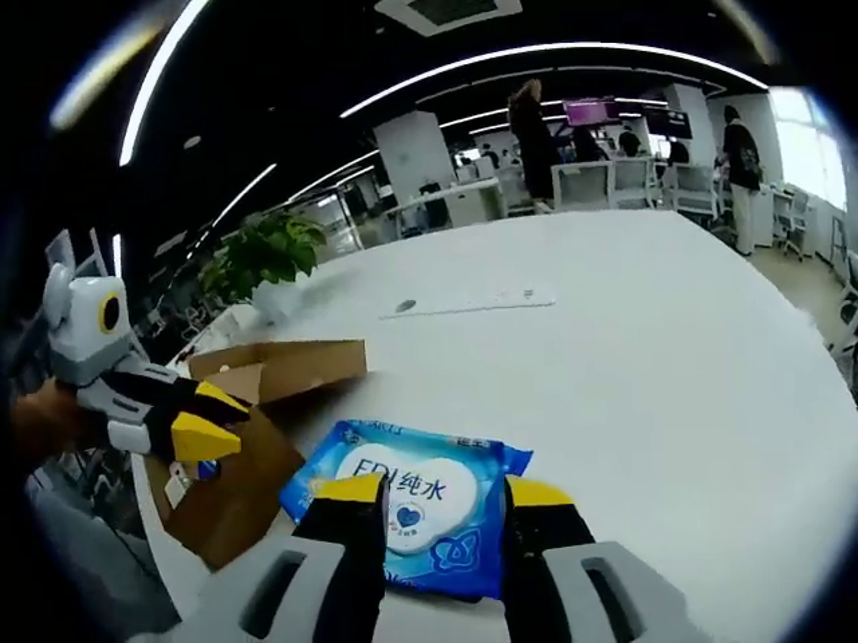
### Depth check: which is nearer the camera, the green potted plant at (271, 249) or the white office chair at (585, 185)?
green potted plant

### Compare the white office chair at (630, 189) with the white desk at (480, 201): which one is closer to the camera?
white office chair

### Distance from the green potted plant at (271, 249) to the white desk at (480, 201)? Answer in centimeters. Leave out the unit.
261.9

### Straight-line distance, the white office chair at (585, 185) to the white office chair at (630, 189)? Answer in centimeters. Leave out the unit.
72.9

